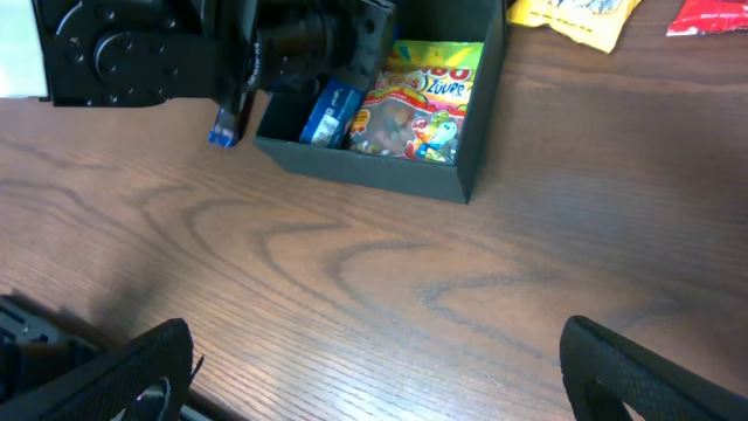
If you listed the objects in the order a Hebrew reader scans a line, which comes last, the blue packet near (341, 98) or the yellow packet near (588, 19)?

the blue packet

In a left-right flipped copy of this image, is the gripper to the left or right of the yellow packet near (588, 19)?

right

